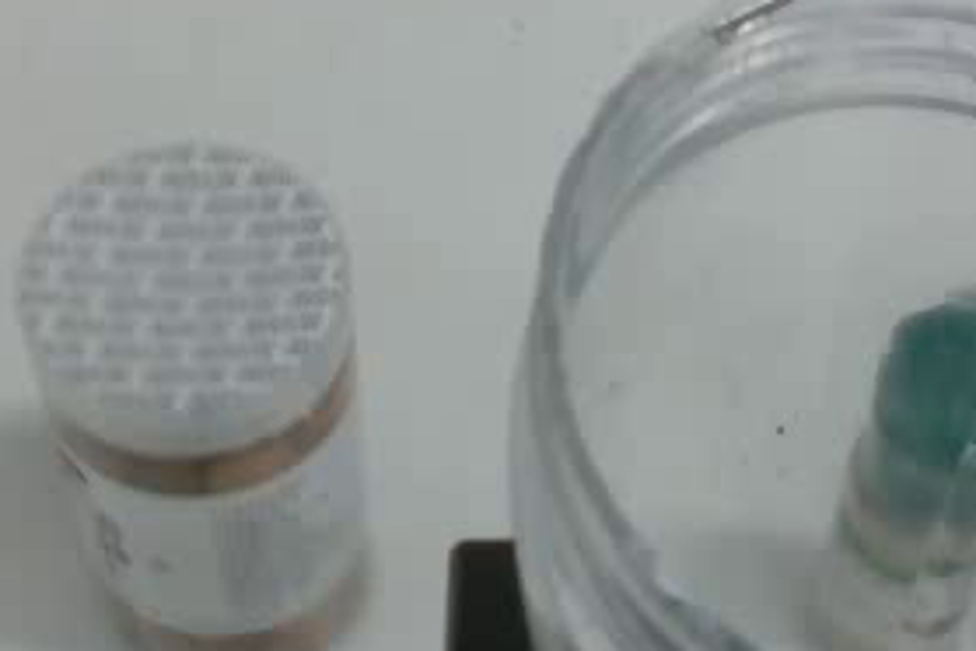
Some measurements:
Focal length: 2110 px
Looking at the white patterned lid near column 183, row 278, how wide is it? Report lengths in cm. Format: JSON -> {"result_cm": 6.1}
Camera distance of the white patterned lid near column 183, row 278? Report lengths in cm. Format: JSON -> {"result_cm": 40.2}
